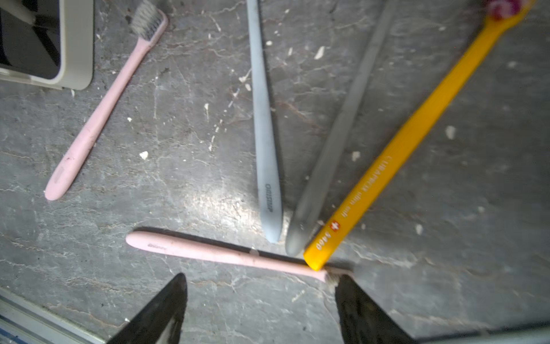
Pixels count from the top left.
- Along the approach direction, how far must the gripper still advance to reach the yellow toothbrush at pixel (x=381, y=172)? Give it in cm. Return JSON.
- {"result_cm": 3.7}
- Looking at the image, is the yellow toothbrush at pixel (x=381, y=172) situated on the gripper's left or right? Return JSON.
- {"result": "right"}
